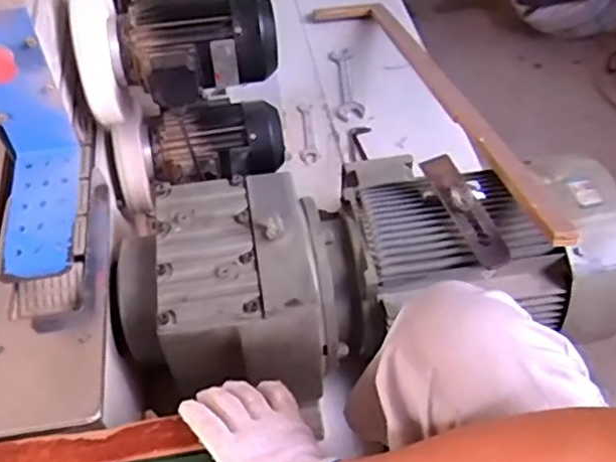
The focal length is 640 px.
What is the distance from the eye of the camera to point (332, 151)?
138.7 cm

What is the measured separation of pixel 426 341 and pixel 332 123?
999mm

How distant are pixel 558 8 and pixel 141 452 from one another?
260.9 centimetres

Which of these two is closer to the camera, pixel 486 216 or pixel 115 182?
pixel 486 216

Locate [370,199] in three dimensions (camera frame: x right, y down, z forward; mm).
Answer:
(85, -42, 874)

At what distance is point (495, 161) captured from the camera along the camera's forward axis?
0.927m

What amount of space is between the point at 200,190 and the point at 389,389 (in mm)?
426

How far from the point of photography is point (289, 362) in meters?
0.785

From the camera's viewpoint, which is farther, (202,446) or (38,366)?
(38,366)

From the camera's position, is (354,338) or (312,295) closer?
(312,295)

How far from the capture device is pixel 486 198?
0.854 m

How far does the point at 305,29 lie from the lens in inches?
67.32

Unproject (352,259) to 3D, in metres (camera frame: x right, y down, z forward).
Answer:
(0.058, 0.037, 0.842)

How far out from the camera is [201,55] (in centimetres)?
82.9

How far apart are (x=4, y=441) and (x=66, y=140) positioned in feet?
1.227

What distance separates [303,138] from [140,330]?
705 millimetres

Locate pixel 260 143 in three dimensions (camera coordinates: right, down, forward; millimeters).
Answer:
(-74, -135, 996)

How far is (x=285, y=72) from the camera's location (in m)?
1.642

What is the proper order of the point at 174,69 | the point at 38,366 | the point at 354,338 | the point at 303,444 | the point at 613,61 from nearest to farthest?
the point at 303,444
the point at 38,366
the point at 174,69
the point at 354,338
the point at 613,61

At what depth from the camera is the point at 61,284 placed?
2.511ft

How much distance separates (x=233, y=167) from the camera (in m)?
0.987

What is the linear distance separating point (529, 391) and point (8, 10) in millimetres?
628

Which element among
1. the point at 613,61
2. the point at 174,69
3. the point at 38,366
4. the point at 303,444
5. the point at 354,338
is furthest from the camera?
the point at 613,61
